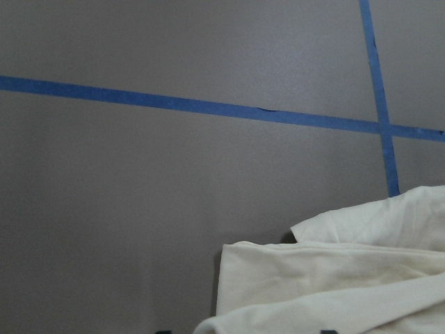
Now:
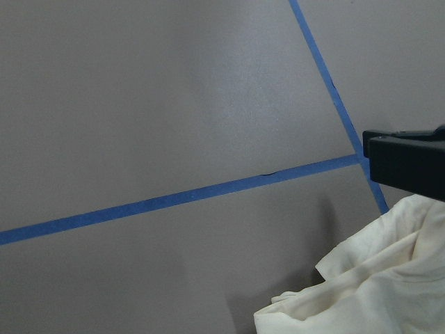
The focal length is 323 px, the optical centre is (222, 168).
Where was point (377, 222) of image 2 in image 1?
[382, 203]
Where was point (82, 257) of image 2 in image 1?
[16, 125]
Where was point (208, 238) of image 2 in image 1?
[171, 153]
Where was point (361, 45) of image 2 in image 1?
[418, 15]
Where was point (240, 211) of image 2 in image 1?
[220, 138]
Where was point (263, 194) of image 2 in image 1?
[253, 128]
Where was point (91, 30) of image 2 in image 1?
out of view
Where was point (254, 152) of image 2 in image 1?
[259, 82]
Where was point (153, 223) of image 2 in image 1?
[112, 117]
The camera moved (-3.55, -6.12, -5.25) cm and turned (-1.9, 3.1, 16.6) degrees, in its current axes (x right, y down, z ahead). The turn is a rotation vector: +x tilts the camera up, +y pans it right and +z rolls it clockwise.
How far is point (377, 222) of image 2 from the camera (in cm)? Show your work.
Match in image 1: (382, 203)
Lens distortion: small
Corrected for the turn = (382, 203) rotated by (1.9, -3.1, -16.6) degrees = (363, 148)
Shift in y = 148 − 222 = -74 px
Pixels from centre = 148 − 168 = -20 px
Depth = (focal length × move down − pixels from centre × move ahead) ÷ shift = (323 × (-6.12) − (-20) × (-5.25)) ÷ (-74) = (-1976.76 − 105) ÷ (-74) = -2081.76 ÷ (-74) = 28.1 cm
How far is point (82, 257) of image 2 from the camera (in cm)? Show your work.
Match in image 1: (16, 125)
Lens distortion: small
Corrected for the turn = (16, 125) rotated by (1.9, -3.1, -16.6) degrees = (-15, 178)
Shift in x = -15 − 82 = -97 px
Pixels from centre = -15 − 222 = -237 px
Depth = (focal length × move right − pixels from centre × move ahead) ÷ shift = (323 × (-3.55) − (-237) × (-5.25)) ÷ (-97) = (-1146.65 − 1244.25) ÷ (-97) = -2390.9 ÷ (-97) = 24.6 cm
